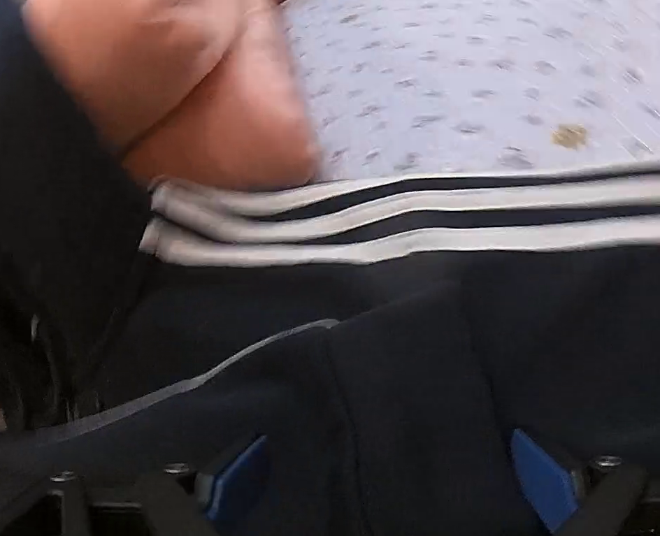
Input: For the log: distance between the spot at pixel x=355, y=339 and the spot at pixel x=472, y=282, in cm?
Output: I'd say 4.3 cm.
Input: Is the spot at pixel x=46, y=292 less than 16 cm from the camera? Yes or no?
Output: no
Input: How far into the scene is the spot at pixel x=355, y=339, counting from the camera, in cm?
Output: Approximately 14.7 cm.
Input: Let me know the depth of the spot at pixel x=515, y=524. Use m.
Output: Close to 0.115 m.
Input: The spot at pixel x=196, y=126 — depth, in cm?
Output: Around 28.8 cm.
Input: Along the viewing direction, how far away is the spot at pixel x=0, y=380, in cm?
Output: 27.2 cm, roughly.
